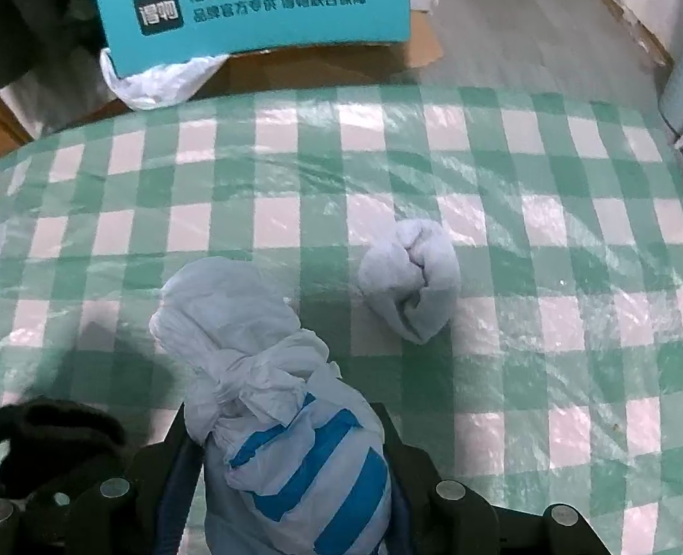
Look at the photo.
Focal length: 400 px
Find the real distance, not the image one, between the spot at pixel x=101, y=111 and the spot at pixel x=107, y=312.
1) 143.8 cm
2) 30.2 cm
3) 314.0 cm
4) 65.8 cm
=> 4
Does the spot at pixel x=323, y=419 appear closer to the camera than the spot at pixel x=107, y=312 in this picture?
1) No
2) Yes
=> 2
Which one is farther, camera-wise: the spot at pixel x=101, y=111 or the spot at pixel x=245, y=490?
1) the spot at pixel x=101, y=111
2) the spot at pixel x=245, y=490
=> 1
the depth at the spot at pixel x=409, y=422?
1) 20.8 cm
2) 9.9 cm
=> 1
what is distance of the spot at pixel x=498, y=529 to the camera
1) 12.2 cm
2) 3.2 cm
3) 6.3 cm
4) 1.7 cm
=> 3
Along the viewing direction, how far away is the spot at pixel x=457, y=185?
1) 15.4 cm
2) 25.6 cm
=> 2
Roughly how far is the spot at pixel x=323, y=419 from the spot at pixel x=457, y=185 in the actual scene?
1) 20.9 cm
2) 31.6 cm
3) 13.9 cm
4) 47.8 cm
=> 1
